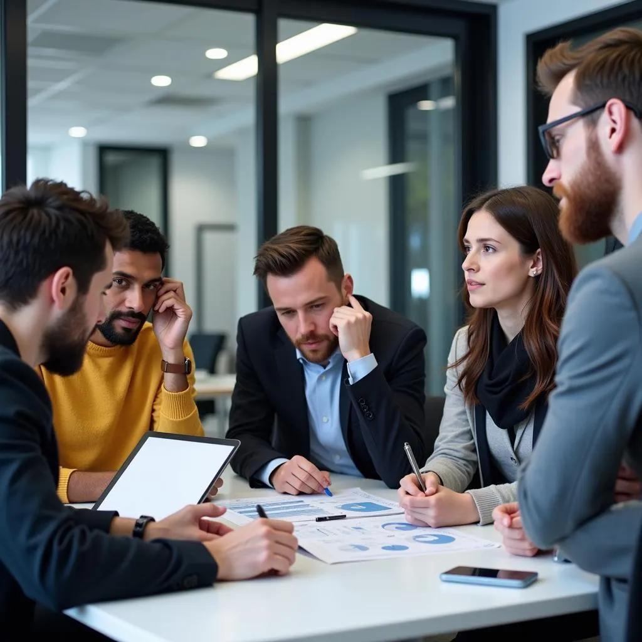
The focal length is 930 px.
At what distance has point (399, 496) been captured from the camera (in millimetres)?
2133

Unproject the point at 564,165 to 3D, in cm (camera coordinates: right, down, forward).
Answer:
(40, -26, 154)

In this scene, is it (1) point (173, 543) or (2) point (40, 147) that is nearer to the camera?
(1) point (173, 543)

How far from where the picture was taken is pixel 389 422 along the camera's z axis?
8.05 ft

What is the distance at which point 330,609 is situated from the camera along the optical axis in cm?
139

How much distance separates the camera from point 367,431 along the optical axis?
96.9 inches

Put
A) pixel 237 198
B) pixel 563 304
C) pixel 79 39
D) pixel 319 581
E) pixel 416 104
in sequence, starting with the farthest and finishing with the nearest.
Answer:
pixel 237 198 > pixel 416 104 > pixel 79 39 > pixel 563 304 > pixel 319 581

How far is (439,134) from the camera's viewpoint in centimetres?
694

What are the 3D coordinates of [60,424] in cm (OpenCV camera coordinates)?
(-68, 27, 243)

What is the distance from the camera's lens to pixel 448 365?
8.39ft

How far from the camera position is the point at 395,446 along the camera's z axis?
2436 millimetres

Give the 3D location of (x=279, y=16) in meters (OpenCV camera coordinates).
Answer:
(-0.18, -1.33, 4.05)

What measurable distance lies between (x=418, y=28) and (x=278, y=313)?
2.24 meters

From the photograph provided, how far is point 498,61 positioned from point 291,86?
10.9 feet

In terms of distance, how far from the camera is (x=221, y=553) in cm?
153

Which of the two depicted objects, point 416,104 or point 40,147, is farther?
point 40,147

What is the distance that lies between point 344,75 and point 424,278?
1726 millimetres

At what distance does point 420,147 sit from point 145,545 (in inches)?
239

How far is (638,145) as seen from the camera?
1.44 m

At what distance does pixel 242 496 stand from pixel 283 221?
6187 mm

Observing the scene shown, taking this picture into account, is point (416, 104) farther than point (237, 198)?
No

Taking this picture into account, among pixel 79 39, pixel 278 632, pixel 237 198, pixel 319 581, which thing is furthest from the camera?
pixel 237 198

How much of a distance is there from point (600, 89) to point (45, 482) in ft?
3.51
